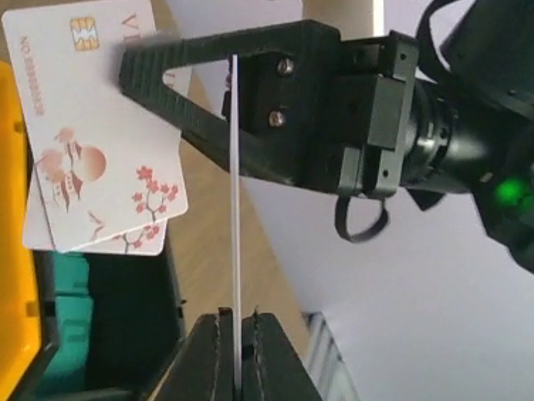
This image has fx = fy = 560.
Input: Could you work out how far sideways the hand must move to line up with the pale card located at <110, 171>?
[a] 4.7 centimeters to the right [b] 4.7 centimeters to the left
Output: b
Input: How far must you still advance to be level with the pale card located at <110, 171>?
[a] 11.1 centimeters [b] 7.0 centimeters [c] 17.5 centimeters [d] 27.6 centimeters
Output: a
